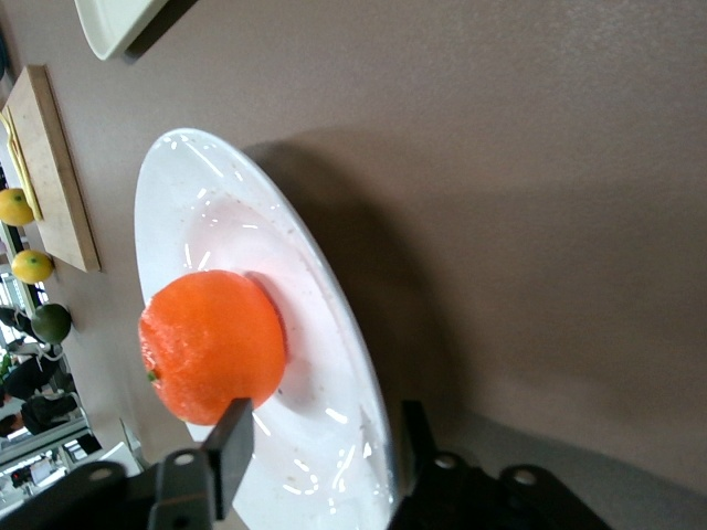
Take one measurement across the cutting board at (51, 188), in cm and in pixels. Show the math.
True size ≈ 24.0 cm
Edges: (20, 76), (73, 265)
Apparent size = √((73 − 20)² + (265 − 76)²) = 196 px
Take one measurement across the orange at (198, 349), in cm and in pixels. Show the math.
True size ≈ 6.2 cm
Edges: (148, 370), (278, 318)
Apparent size = √((278 − 148)² + (370 − 318)²) = 140 px
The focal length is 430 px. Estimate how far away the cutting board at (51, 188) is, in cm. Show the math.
Distance from the camera = focal length × true size ÷ apparent size = 430 × 24.0 ÷ 196 = 52.7 cm
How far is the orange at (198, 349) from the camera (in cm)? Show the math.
Distance from the camera = focal length × true size ÷ apparent size = 430 × 6.2 ÷ 140 = 19.0 cm
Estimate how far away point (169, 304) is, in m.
0.190
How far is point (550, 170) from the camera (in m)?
0.111
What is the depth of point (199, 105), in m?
0.237
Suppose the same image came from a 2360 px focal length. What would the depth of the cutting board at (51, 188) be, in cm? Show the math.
Distance from the camera = focal length × true size ÷ apparent size = 2360 × 24.0 ÷ 196 = 289.0 cm
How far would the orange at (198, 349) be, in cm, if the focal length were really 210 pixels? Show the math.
Distance from the camera = focal length × true size ÷ apparent size = 210 × 6.2 ÷ 140 = 9.3 cm
